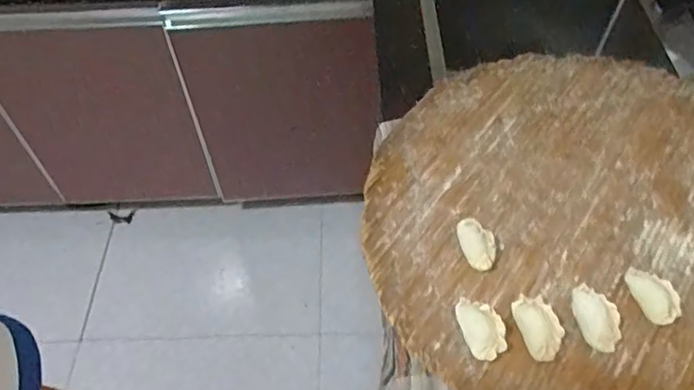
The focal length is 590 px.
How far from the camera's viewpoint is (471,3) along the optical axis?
3.483ft

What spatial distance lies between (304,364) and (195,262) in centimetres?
40.7

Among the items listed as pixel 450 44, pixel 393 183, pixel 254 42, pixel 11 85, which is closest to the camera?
pixel 393 183

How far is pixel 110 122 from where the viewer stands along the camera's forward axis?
1520 millimetres

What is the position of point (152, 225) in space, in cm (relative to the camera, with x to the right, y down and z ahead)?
(-54.8, 8.5, 166.3)

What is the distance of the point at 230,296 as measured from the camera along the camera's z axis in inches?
62.08

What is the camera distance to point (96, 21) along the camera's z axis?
3.866ft

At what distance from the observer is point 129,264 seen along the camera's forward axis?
1.607 m

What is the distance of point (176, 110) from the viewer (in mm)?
1476

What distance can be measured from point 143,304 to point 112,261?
0.517ft

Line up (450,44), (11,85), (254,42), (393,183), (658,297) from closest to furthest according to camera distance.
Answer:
(658,297) < (393,183) < (450,44) < (254,42) < (11,85)

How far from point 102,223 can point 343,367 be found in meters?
0.808

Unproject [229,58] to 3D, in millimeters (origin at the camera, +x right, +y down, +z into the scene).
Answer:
(-252, -291, 1264)

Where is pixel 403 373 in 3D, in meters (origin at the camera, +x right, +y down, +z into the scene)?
(0.059, 0.185, 0.614)

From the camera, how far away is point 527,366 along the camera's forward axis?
497 millimetres

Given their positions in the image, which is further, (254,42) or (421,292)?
(254,42)

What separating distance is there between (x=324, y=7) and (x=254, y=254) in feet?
2.492

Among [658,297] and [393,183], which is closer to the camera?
[658,297]

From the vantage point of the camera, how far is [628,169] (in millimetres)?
629

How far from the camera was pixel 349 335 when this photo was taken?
1.492 meters

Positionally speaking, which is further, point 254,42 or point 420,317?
point 254,42

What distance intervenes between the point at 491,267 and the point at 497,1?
676 mm

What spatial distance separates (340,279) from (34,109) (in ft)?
2.881
